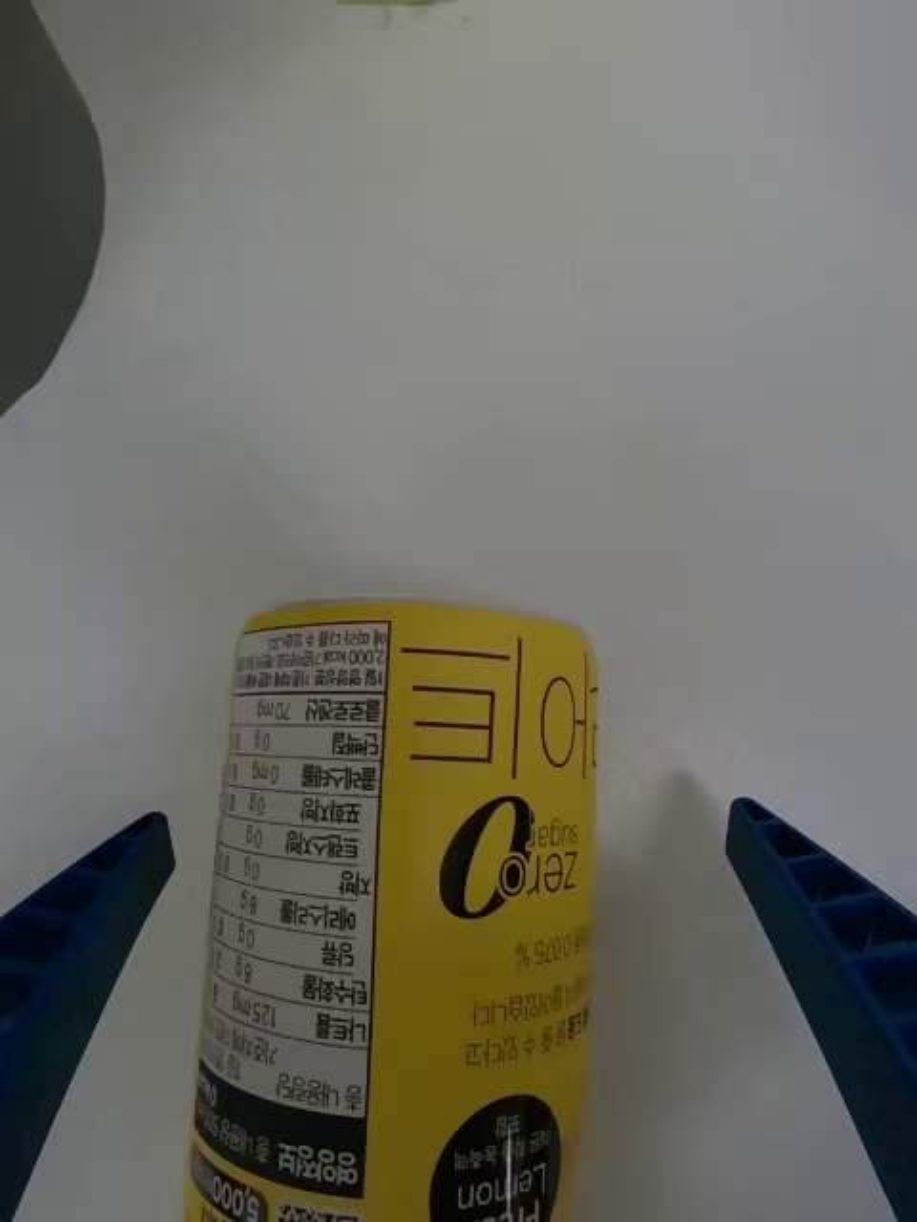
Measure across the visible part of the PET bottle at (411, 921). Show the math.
Real span ≈ 5.9 cm
Edges: (211, 905), (592, 936)
Span in the image = √((592 − 211)² + (936 − 905)²) = 382 px
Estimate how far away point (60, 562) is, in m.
0.178
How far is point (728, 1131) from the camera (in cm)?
13.7
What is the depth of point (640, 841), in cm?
15.0
